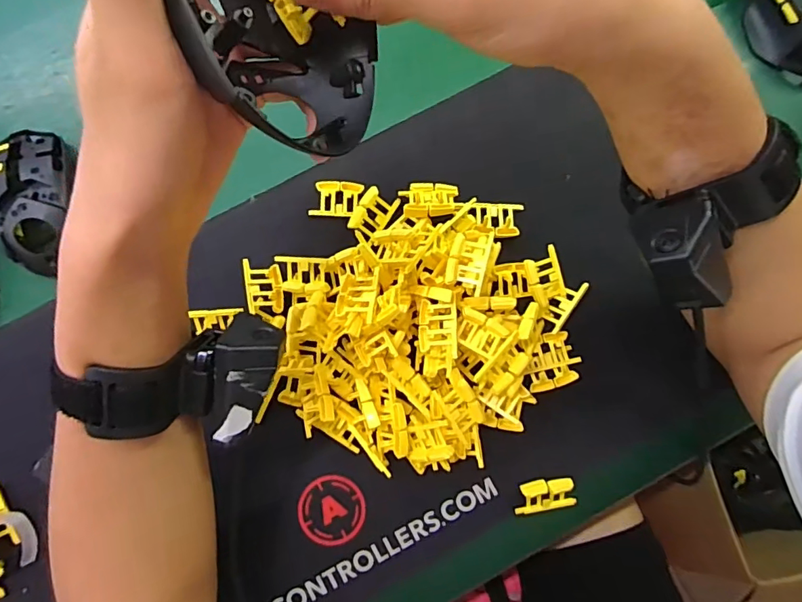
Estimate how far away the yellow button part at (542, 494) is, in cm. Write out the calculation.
Edges: (514, 512), (577, 499)
Physical size ≈ 4.5 cm
Size in the image = √((577 - 514)² + (512 - 499)²) = 64 px
Focal length ≈ 480 px
Distance = focal length · physical size / size in the image = 480 · 4.5 / 64 = 33.8 cm
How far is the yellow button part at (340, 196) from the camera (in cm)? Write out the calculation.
Edges: (315, 188), (364, 190)
Physical size ≈ 3.8 cm
Size in the image = √((364 - 315)² + (190 - 188)²) = 49 px
Distance = focal length · physical size / size in the image = 480 · 3.8 / 49 = 37.2 cm
